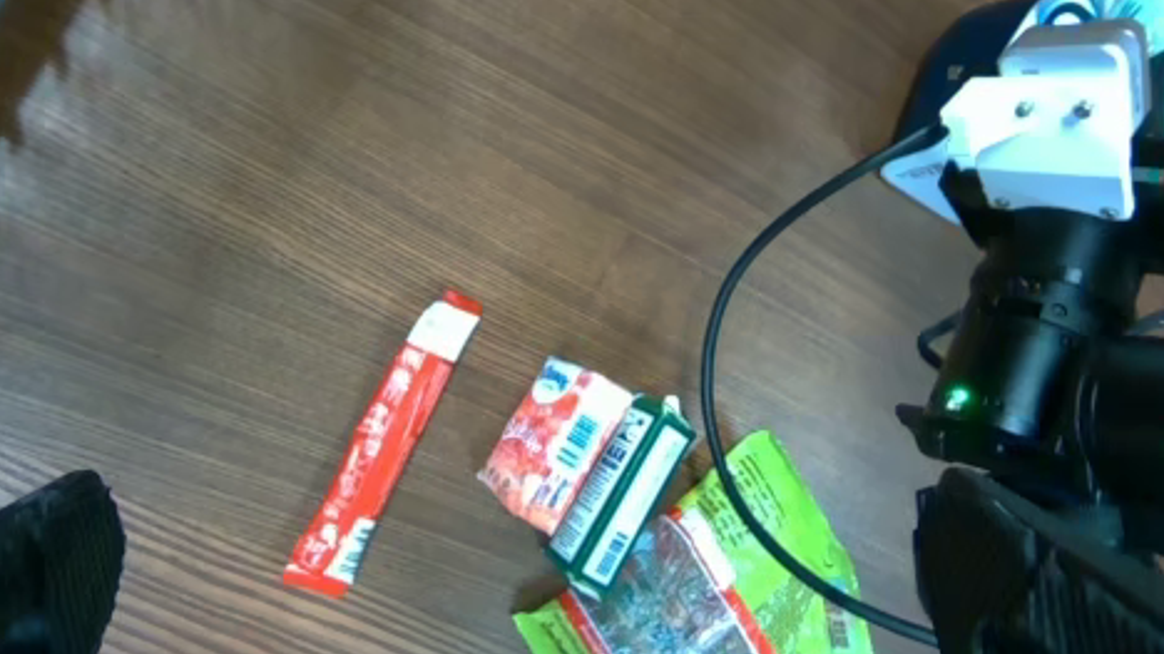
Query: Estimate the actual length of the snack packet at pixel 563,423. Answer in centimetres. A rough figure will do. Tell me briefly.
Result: 7 centimeters or so.
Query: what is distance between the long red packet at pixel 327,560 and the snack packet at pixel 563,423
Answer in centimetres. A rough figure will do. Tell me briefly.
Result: I'd say 13 centimeters.
